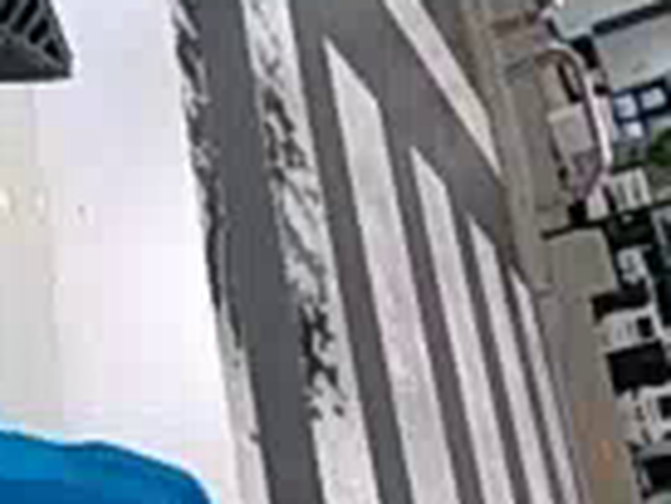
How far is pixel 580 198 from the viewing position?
7.709 meters

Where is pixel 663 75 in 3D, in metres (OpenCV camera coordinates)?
(2.899, -1.545, 9.277)

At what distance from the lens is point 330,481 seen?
2.780 m

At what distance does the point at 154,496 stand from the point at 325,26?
153.59 inches

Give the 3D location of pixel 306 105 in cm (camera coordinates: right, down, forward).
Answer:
(-8.4, -48.0, 363.5)

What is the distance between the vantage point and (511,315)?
19.785 feet

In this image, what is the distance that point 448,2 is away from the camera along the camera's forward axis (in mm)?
7440

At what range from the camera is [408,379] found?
148.07 inches

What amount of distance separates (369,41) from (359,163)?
39.60 inches

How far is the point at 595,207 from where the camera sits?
816.6 centimetres

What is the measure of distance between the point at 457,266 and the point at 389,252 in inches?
44.31

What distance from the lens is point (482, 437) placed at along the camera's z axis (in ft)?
14.727

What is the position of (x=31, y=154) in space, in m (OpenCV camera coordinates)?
(-0.145, -0.046, 0.543)

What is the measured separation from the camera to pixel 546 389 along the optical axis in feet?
21.018

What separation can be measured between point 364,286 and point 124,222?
299.9 cm

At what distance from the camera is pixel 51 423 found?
482 mm
